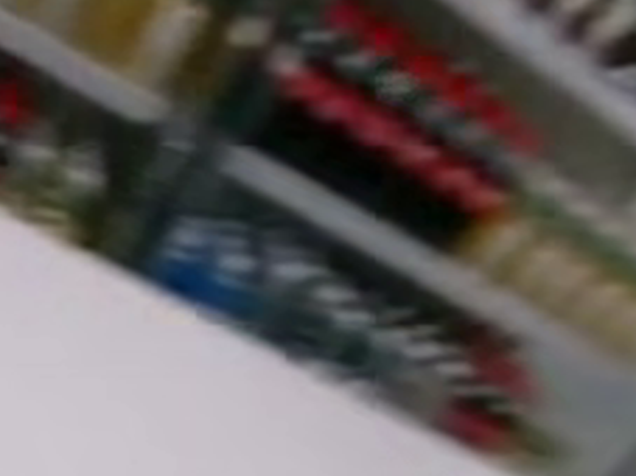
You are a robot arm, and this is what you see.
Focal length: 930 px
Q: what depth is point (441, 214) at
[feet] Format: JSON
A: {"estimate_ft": 5}
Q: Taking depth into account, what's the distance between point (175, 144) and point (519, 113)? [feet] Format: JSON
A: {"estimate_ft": 3}
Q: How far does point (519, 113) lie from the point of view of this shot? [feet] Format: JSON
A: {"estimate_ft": 6}
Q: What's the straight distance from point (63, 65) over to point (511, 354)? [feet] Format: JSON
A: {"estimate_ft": 3}
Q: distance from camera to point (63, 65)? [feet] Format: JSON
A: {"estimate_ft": 4}
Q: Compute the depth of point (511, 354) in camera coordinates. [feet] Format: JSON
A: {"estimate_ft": 6}
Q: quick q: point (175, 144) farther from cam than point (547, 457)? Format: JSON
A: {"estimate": false}
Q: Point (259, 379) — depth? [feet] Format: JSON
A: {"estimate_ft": 2}
